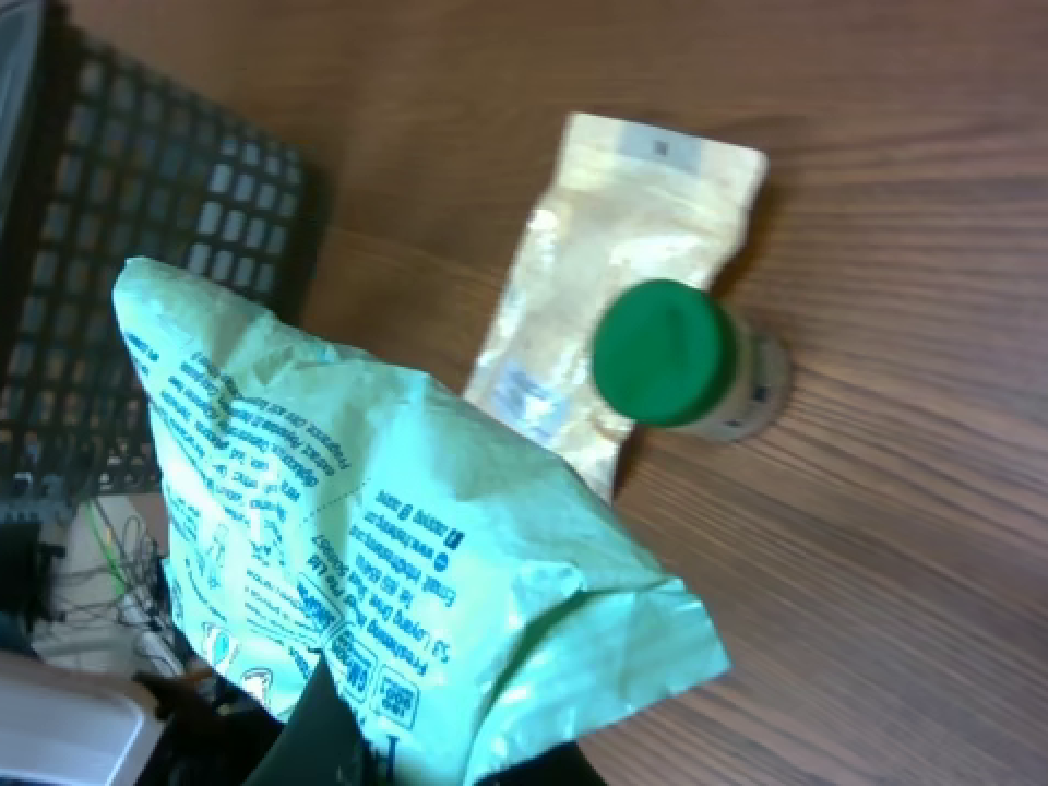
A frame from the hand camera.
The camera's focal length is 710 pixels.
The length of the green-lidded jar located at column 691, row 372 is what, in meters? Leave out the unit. 0.097
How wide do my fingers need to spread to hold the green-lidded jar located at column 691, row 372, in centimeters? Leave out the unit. 5.7
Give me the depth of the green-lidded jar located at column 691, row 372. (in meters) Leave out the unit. 0.303
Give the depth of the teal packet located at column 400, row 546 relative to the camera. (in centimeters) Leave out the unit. 7.9
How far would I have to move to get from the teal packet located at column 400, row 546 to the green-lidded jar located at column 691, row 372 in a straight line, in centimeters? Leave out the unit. 25.0
